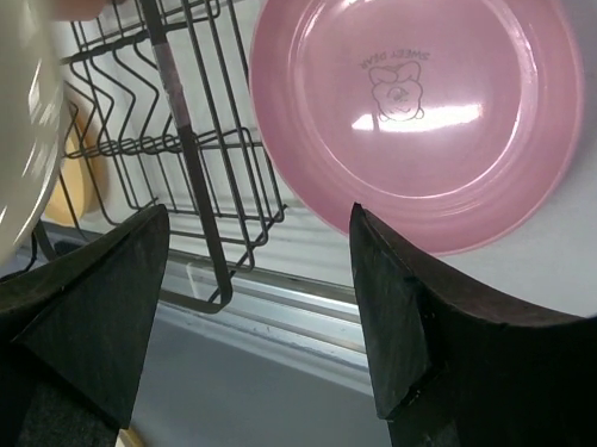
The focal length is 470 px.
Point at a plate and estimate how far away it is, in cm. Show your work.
Location: (416, 66)
Endpoints: (254, 40), (580, 116)
Apparent size = sqrt((580 - 254)**2 + (116 - 40)**2) = 335 px
Physical size ~ 19.4 cm
Distance = focal length * physical size / apparent size = 470 * 19.4 / 335 = 27.2 cm
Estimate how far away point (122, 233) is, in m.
0.116
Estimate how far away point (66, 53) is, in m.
0.516
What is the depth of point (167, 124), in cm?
43.8
